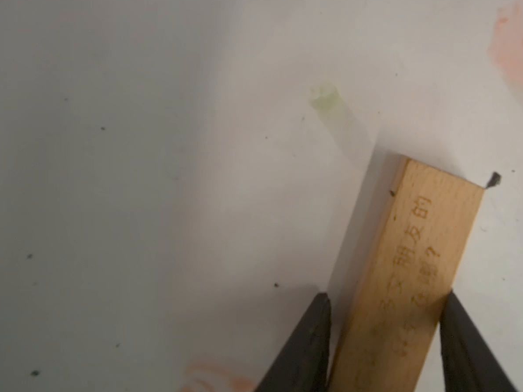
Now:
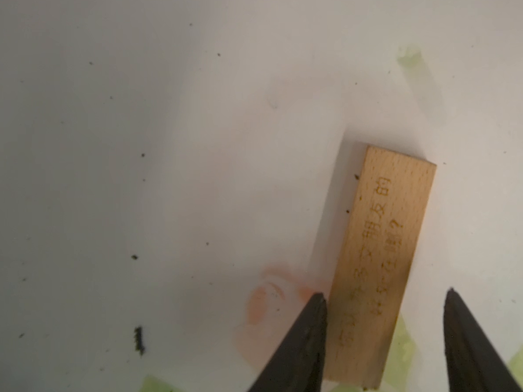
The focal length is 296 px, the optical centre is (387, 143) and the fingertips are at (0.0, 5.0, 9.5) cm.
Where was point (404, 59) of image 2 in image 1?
[319, 101]
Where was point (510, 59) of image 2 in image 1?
[443, 81]
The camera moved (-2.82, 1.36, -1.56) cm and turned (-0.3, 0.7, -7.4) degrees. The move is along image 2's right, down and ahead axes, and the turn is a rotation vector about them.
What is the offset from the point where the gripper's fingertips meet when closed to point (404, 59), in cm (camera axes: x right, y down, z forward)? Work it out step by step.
In image 1: (319, 101)
Lens distortion: small
Corrected for the turn = (319, 101) rotated by (0.3, -0.7, 7.4) degrees = (321, 91)
Disparity in x = 321 - 404 = -83 px
Pixels from centre = 321 - 387 = -66 px
Depth = (focal length * move right - pixels from centre * move ahead) / disparity = (296 * (-2.82) - (-66) * (-1.56)) / (-83) = (-834.72 - 102.96) / (-83) = -937.68 / (-83) = 11.3 cm
Right of the camera: about 0.7 cm
Down from the camera: about -3.0 cm
Offset = (right, down, depth) - fingertips = (0.7, -3.0, 11.3) - (0.0, 5.0, 9.5) = (0.7, -8.0, 1.8) cm
Between the fingers? no
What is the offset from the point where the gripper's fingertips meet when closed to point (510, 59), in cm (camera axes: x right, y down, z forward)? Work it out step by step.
In image 1: (443, 81)
Lens distortion: small
Corrected for the turn = (443, 81) rotated by (0.3, -0.7, 7.4) degrees = (447, 87)
Disparity in x = 447 - 510 = -63 px
Pixels from centre = 447 - 387 = 60 px
Depth = (focal length * move right - pixels from centre * move ahead) / disparity = (296 * (-2.82) - 60 * (-1.56)) / (-63) = (-834.72 - (-93.6)) / (-63) = -741.12 / (-63) = 11.8 cm
Right of the camera = (x - centre x) * depth / focal length = (510 - 387) * 11.8 / 296 = 4.9 cm
Down from the camera = (y - centre y) * depth / focal length = (59 - 143) * 11.8 / 296 = -3.3 cm
Offset = (right, down, depth) - fingertips = (4.9, -3.3, 11.8) - (0.0, 5.0, 9.5) = (4.9, -8.3, 2.3) cm
Between the fingers? no
